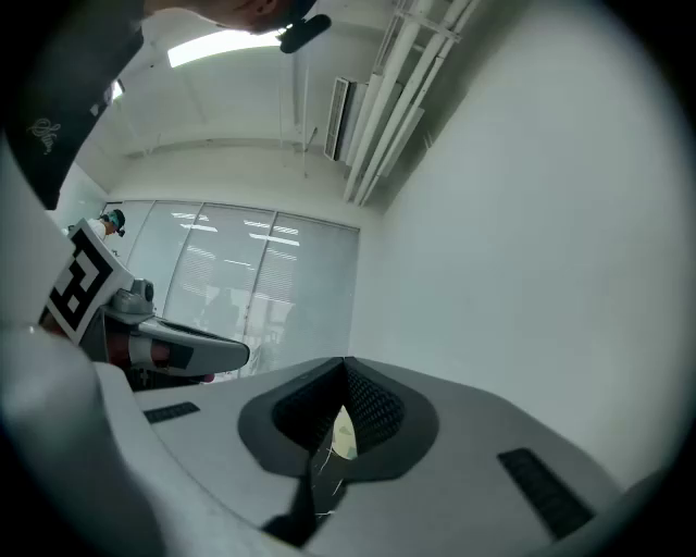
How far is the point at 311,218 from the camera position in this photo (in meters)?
1.97

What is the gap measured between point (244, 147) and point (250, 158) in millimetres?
385

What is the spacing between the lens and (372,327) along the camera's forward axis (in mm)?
1735

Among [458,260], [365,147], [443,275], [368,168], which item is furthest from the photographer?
[368,168]

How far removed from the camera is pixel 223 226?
65.91 inches

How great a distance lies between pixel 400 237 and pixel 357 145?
3.530 feet

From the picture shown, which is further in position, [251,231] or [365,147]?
[251,231]

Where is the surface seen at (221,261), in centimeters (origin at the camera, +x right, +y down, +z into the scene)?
(-142.3, -16.6, 156.6)

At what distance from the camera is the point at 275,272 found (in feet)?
5.58

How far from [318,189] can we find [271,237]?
0.94 meters

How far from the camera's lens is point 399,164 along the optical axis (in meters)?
1.92

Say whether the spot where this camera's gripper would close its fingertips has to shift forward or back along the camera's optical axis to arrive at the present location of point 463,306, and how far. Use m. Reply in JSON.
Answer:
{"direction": "forward", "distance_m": 0.605}

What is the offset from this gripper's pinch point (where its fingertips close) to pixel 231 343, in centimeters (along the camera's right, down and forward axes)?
(-10.0, 0.8, 1.9)

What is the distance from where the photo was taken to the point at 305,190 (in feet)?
6.72

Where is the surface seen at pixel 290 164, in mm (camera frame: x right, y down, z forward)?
(-868, -1696, 2130)

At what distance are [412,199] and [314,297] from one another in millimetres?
1402

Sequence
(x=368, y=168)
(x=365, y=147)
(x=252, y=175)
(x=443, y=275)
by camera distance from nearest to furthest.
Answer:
(x=443, y=275) < (x=365, y=147) < (x=368, y=168) < (x=252, y=175)

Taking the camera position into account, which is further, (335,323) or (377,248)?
(377,248)

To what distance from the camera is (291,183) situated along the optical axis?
6.673 feet

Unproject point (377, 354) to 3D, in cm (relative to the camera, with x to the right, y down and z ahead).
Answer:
(28.9, 75.4, 148.5)

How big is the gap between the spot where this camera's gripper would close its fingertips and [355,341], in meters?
1.68

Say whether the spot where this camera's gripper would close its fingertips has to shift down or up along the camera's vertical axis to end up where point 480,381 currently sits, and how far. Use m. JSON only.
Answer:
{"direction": "down", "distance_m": 0.399}

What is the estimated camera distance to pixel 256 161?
79.41 inches

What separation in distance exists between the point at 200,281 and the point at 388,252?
6.994 feet

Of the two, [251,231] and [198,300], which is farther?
[251,231]

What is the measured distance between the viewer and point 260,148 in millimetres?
2107

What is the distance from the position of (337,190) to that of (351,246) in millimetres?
879
